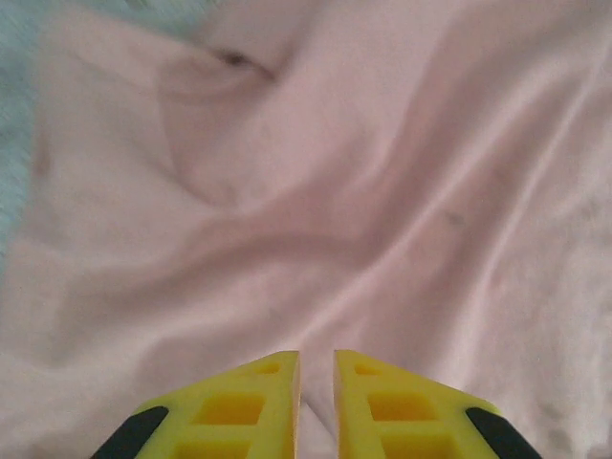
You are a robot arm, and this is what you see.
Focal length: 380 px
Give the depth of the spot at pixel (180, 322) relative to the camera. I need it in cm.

Around 18.8 cm.

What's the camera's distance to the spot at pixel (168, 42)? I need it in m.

Around 0.173 m.

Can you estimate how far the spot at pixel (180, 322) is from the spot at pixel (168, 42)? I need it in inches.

Around 5.3 in.

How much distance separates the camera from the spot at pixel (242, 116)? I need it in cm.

Around 17.6 cm.

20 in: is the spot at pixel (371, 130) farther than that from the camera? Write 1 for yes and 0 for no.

0

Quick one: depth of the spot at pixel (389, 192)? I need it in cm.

Around 17.8 cm.

